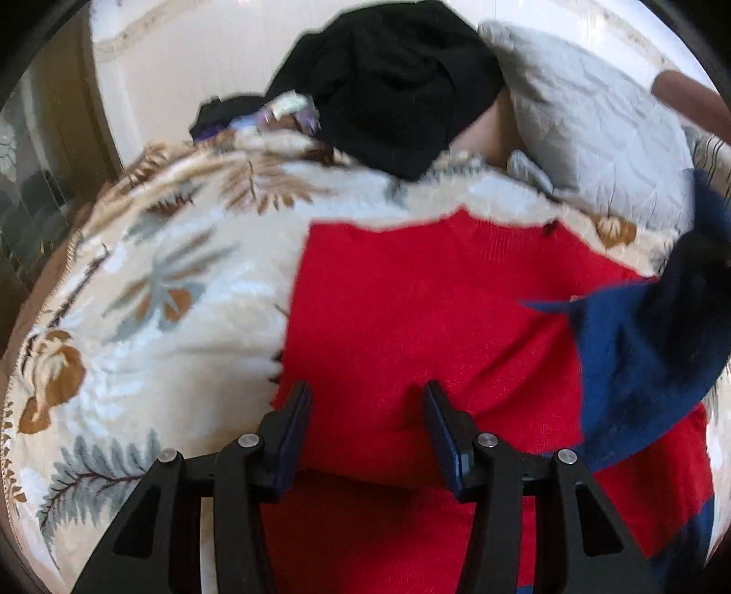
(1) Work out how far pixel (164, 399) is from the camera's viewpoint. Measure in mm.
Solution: around 143 mm
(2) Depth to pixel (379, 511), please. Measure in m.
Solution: around 0.110 m
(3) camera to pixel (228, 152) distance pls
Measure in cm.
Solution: around 34.6 cm
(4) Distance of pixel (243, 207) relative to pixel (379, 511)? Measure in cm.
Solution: around 30.5 cm
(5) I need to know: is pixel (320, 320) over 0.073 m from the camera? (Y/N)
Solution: Y
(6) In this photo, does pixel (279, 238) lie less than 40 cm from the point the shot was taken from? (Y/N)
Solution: Y
